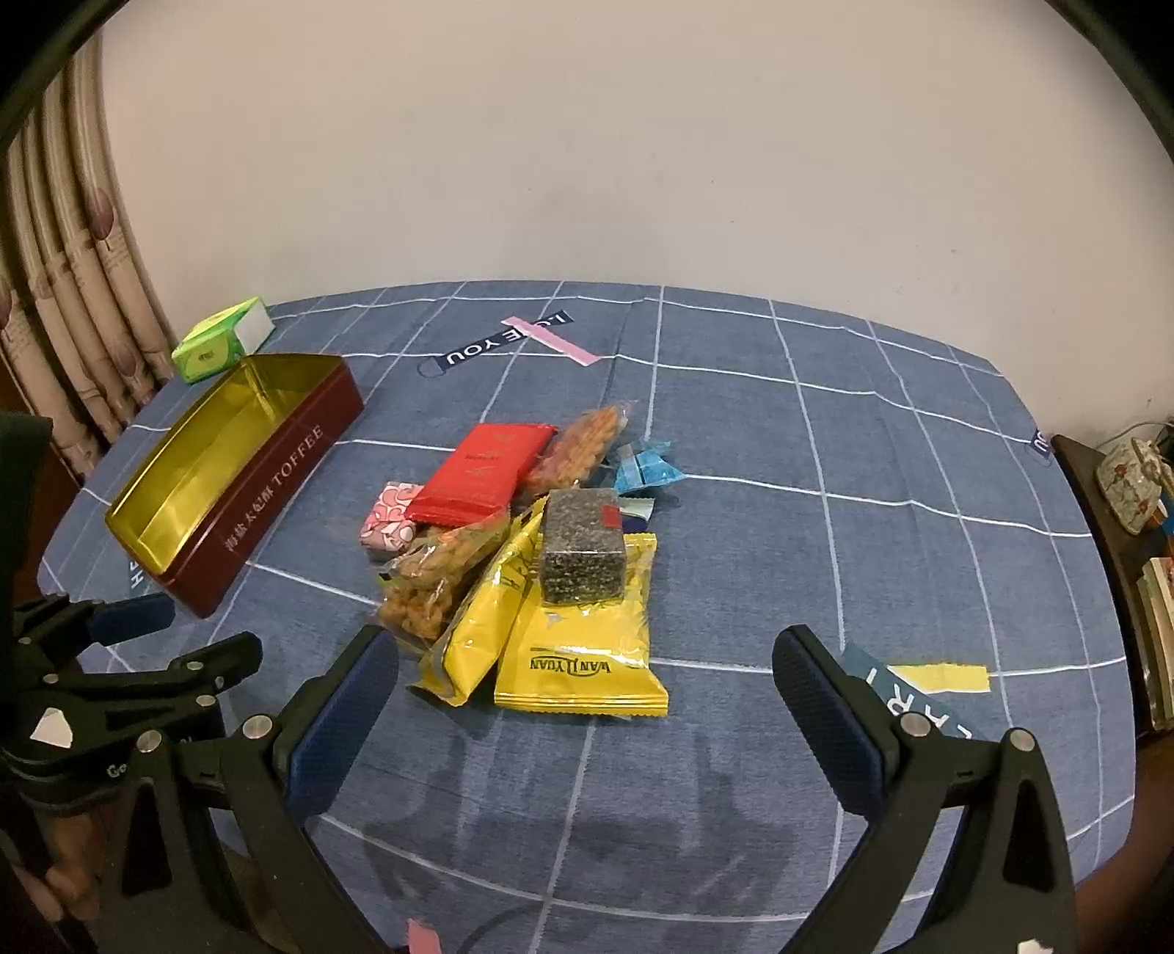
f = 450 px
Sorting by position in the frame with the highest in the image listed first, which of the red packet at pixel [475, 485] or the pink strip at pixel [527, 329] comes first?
The pink strip
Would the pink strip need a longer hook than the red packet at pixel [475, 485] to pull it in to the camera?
Yes
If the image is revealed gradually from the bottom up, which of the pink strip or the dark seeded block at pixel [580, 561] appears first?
The dark seeded block
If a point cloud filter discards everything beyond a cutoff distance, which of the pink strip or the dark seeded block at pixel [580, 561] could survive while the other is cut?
The dark seeded block
